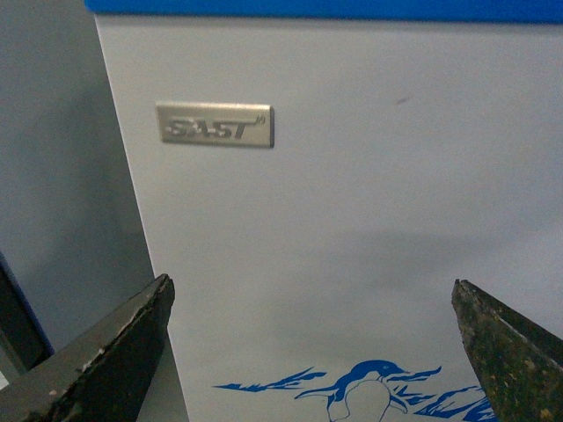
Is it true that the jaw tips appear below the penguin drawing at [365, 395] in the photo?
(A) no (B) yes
A
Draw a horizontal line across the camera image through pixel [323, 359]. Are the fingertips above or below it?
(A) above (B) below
A
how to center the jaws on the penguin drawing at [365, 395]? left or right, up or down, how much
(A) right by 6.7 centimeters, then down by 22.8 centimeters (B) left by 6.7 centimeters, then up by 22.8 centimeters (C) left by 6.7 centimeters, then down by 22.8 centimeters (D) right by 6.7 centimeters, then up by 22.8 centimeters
A
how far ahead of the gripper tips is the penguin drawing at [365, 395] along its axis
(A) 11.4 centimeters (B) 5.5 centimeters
A
